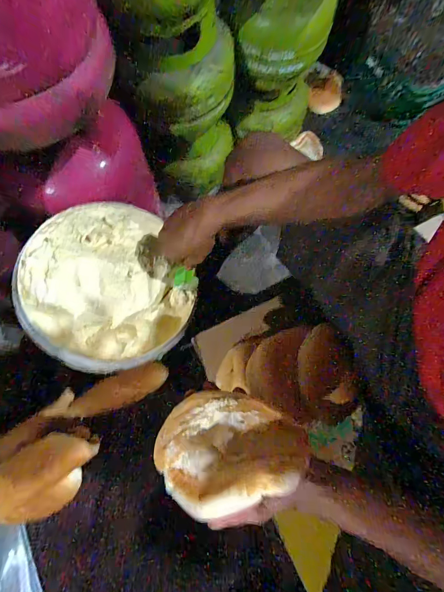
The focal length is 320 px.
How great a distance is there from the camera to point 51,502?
53.8 centimetres

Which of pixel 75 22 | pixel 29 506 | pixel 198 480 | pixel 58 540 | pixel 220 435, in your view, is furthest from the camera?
pixel 58 540

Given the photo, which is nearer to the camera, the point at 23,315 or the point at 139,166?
the point at 23,315

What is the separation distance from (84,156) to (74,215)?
5.65 inches

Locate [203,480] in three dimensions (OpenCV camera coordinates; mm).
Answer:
(-19, 186, 324)

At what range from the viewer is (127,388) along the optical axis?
23.49 inches

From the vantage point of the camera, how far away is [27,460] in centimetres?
49.9

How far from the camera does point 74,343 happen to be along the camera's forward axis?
0.567 meters

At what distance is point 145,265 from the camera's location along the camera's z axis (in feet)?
1.842

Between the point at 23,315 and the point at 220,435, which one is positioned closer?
the point at 220,435

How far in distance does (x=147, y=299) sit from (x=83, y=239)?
0.481 feet

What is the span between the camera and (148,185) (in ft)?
2.341

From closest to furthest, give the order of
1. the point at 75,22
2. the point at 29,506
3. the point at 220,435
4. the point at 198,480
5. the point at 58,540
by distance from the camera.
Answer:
the point at 198,480, the point at 220,435, the point at 75,22, the point at 29,506, the point at 58,540

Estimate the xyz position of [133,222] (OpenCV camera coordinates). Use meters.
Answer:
(-0.163, -0.135, 0.593)

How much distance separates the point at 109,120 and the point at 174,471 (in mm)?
569

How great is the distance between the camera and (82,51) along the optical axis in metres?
0.456

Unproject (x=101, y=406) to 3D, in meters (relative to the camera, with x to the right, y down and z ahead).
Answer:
(-0.220, 0.203, 0.591)

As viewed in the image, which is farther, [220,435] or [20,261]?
[20,261]

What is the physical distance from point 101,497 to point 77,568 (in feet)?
0.430

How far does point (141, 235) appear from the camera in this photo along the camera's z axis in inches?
23.15

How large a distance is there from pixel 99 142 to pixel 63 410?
0.497m

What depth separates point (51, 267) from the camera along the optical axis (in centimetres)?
52.1

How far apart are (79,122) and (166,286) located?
32.7cm
